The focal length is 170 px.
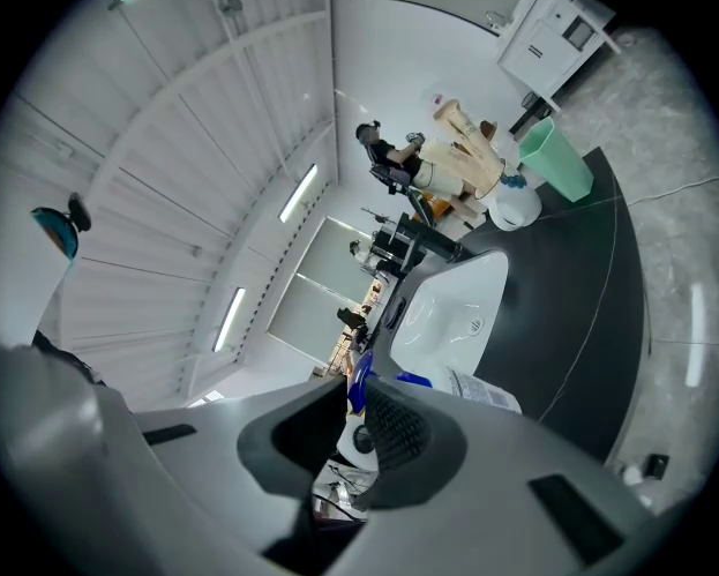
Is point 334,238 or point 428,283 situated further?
point 334,238

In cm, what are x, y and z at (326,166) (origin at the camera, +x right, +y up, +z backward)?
(-79.1, 287.8, -363.2)

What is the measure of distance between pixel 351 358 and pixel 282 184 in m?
3.347

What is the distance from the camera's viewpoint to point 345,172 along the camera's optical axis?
12.623 feet

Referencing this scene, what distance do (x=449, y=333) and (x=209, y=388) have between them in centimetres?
465.9

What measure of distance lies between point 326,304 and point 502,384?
4.160 m

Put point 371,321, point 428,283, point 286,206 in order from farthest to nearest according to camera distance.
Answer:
point 371,321
point 286,206
point 428,283

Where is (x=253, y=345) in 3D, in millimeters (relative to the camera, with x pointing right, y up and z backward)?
(-2812, -1527, -4092)

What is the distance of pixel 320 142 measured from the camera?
2.767 metres

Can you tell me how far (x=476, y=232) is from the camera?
371 mm

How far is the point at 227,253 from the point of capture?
2.275m

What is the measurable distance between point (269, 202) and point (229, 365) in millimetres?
3927

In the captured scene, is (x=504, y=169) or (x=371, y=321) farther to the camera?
(x=371, y=321)

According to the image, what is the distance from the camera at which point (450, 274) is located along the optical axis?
45.2 cm

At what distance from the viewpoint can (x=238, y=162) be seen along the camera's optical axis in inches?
63.73

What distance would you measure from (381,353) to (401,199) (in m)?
4.125

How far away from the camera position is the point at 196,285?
6.390 feet

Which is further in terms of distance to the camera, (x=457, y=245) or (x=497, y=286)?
(x=457, y=245)

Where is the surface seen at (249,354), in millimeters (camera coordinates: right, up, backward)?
(-2941, -1794, -4071)

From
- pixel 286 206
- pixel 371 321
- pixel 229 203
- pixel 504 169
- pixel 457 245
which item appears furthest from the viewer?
pixel 371 321

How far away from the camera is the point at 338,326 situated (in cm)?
413.7

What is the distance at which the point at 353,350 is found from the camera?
3611 millimetres

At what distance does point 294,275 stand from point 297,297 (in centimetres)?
55.1
